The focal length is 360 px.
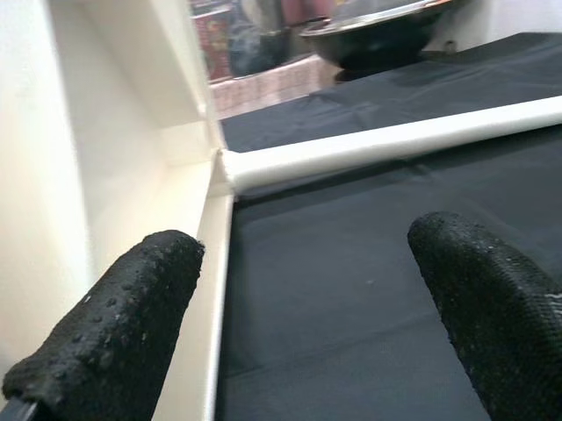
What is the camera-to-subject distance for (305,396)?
0.599 ft

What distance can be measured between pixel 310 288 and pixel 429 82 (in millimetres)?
512

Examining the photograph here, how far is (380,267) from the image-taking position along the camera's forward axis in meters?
0.252

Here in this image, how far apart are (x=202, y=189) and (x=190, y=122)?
69mm

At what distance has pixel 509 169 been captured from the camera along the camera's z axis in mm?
324

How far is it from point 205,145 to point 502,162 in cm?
27.7

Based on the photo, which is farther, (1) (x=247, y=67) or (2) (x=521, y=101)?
(1) (x=247, y=67)

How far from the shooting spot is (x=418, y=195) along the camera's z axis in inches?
12.65

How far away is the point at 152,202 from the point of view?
0.809ft

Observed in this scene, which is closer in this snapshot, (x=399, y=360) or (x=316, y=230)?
(x=399, y=360)

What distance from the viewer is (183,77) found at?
0.888ft

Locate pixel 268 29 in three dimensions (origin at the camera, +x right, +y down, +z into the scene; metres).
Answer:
(-0.049, -0.538, 1.054)

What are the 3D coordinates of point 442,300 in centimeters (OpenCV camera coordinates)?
(3.9, 2.3, 8.8)

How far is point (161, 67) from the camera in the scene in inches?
10.34

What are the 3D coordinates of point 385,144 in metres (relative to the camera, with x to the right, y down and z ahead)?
(0.102, -0.066, 0.359)

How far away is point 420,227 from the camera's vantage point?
0.099 meters

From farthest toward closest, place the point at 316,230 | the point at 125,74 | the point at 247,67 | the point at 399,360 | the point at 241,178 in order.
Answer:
1. the point at 247,67
2. the point at 241,178
3. the point at 316,230
4. the point at 125,74
5. the point at 399,360

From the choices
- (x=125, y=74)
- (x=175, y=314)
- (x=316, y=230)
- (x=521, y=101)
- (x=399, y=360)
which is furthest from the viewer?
(x=521, y=101)

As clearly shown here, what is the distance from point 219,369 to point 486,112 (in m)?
0.348

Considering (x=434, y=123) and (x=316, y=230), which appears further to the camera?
(x=434, y=123)

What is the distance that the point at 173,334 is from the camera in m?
0.083

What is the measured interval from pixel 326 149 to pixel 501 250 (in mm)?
300

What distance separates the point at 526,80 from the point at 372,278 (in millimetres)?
464
